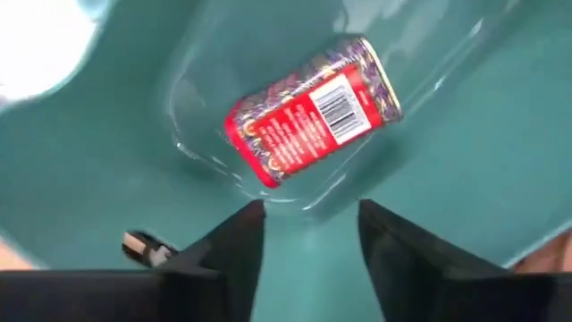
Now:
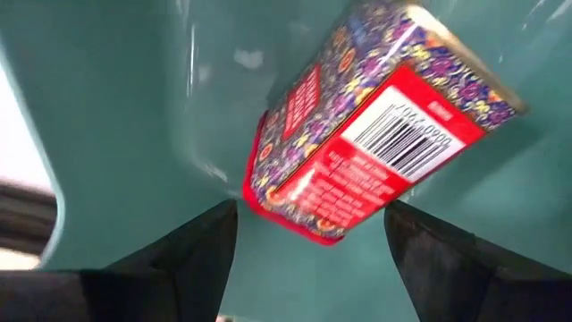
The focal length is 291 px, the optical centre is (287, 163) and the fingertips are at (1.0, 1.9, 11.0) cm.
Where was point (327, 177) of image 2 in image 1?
[290, 122]
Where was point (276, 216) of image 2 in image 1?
[244, 144]
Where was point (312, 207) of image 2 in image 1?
[271, 145]
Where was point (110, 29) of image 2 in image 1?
out of view
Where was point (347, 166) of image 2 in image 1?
[304, 118]
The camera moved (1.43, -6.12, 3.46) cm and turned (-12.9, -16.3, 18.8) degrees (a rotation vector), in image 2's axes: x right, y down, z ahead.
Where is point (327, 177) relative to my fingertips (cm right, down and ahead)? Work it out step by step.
Match in image 1: (290, 122)
Lens distortion: small
Without the rotation = (290, 122) rotated by (12.9, 16.3, -18.8) degrees = (350, 36)
Parallax in y = 36 - 177 = -141 px
Pixels from centre = 36 - 163 = -127 px
Depth = (focal length · move down - pixels from centre · move ahead) / parallax = (291 · (-6.12) - (-127) · 3.46) / (-141) = (-1780.92 - (-439.42)) / (-141) = -1341.5 / (-141) = 9.5 cm
Right of the camera = (x - centre x) · depth / focal length = (327 - 287) · 9.5 / 291 = 1.3 cm
Down from the camera = (y - centre y) · depth / focal length = (177 - 163) · 9.5 / 291 = 0.5 cm
Offset = (right, down, depth) - fingertips = (1.3, 0.5, 9.5) - (1.0, 1.9, 11.0) = (0.3, -1.4, -1.5) cm
Between the fingers? no
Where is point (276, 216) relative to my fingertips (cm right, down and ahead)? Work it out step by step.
Match in image 1: (244, 144)
Lens distortion: small
Without the rotation = (244, 144) rotated by (12.9, 16.3, -18.8) degrees = (311, 79)
Parallax in y = 79 - 216 = -137 px
Pixels from centre = 79 - 163 = -84 px
Depth = (focal length · move down - pixels from centre · move ahead) / parallax = (291 · (-6.12) - (-84) · 3.46) / (-137) = (-1780.92 - (-290.64)) / (-137) = -1490.28 / (-137) = 10.9 cm
Right of the camera = (x - centre x) · depth / focal length = (276 - 287) · 10.9 / 291 = -0.4 cm
Down from the camera = (y - centre y) · depth / focal length = (216 - 163) · 10.9 / 291 = 2.0 cm
Offset = (right, down, depth) - fingertips = (-0.4, 2.0, 10.9) - (1.0, 1.9, 11.0) = (-1.4, 0.1, -0.1) cm
Between the fingers? yes
